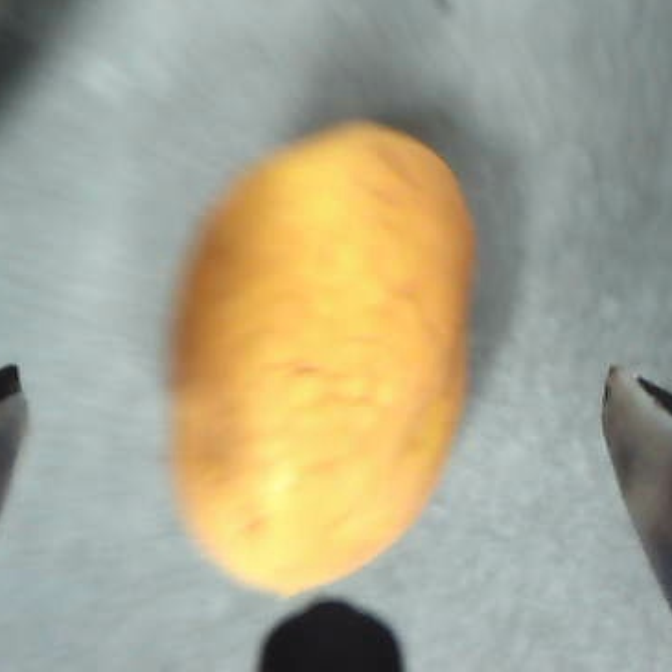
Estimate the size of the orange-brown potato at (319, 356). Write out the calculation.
True size ≈ 8.8 cm
Opposite edges: (305, 587), (334, 128)
Size in the image = √((334 - 305)² + (587 - 128)²) = 460 px
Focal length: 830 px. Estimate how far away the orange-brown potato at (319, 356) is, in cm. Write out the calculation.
Distance from the camera = focal length · true size / size in the image = 830 · 8.8 / 460 = 15.9 cm
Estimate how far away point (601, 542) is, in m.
0.19
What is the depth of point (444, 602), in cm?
19.7
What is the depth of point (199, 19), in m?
0.21
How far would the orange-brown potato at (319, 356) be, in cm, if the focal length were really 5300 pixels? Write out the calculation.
Distance from the camera = focal length · true size / size in the image = 5300 · 8.8 / 460 = 101.4 cm
